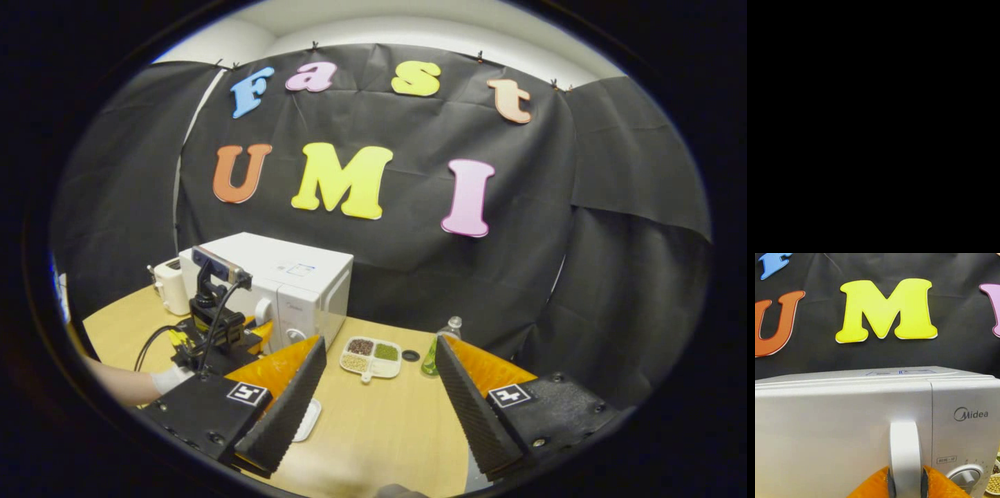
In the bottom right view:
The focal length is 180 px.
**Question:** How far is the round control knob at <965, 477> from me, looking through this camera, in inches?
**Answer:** 4.6 in

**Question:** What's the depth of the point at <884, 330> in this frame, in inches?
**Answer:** 22.5 in

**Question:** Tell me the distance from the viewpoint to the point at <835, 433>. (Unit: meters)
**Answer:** 0.133 m

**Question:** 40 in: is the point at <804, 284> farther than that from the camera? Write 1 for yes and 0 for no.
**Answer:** 0

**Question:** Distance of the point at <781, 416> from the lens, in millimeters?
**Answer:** 139 mm

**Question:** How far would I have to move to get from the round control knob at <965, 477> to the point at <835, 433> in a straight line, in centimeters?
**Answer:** 12.5 cm

